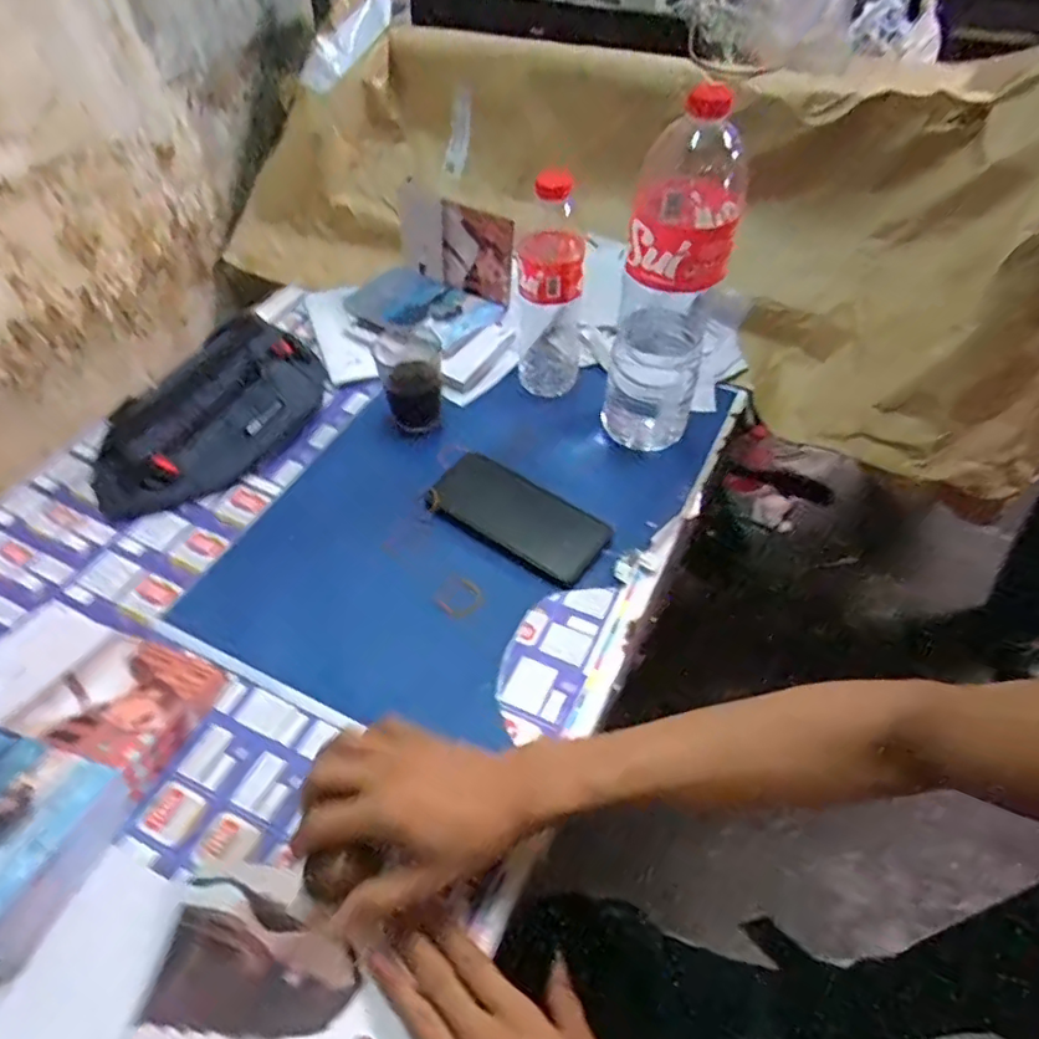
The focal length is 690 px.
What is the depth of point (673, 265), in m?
0.566
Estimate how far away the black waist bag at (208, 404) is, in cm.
69.6
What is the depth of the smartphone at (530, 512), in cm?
64.0
